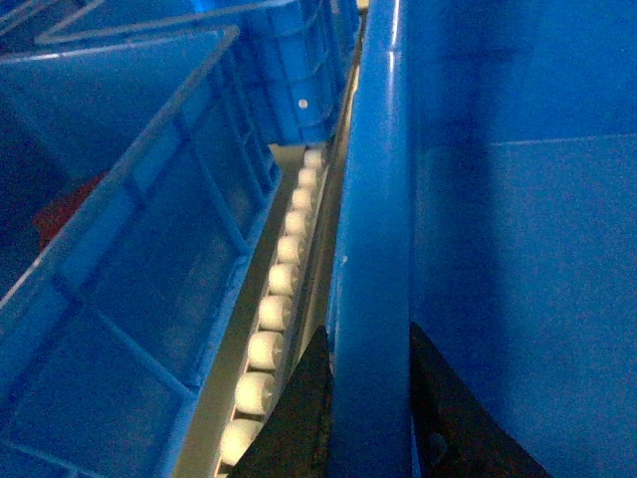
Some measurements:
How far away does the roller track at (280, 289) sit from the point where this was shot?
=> 37.8cm
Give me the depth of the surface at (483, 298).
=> 24.5cm
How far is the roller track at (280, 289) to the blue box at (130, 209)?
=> 16.7cm
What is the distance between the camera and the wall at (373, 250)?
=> 9.1cm
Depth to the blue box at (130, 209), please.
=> 24.1cm
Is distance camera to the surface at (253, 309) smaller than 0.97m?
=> Yes
